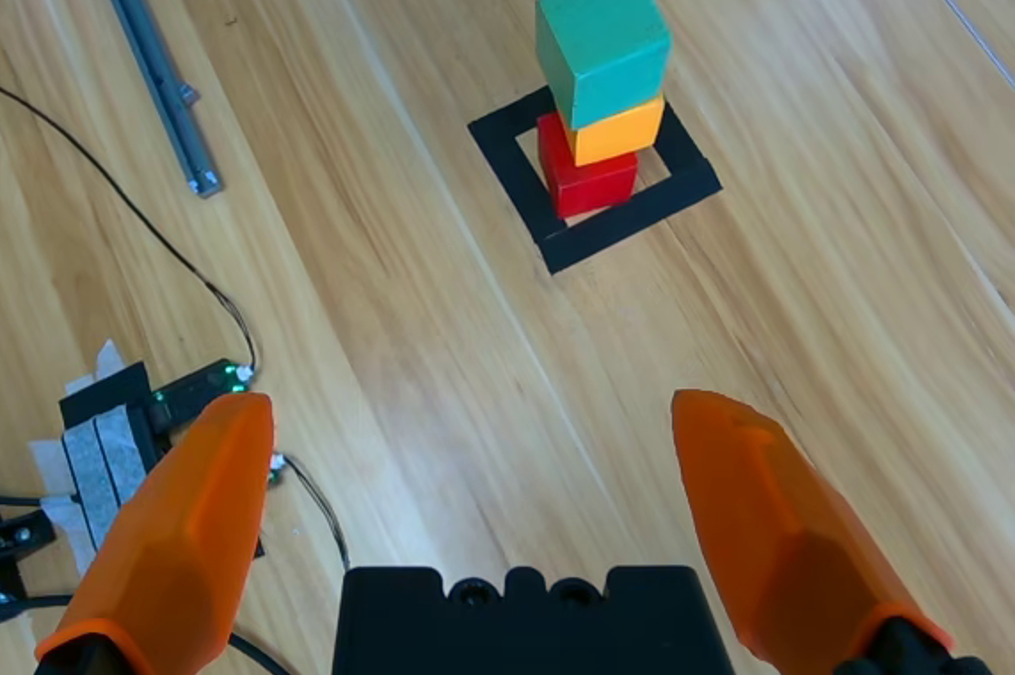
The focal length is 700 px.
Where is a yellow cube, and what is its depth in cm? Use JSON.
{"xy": [630, 130], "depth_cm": 31.7}
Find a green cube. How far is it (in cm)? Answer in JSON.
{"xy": [601, 29], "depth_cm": 26.8}
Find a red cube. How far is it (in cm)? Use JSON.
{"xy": [607, 183], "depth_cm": 35.0}
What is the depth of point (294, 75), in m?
0.417
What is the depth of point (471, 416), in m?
0.369
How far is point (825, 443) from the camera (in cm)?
34.3
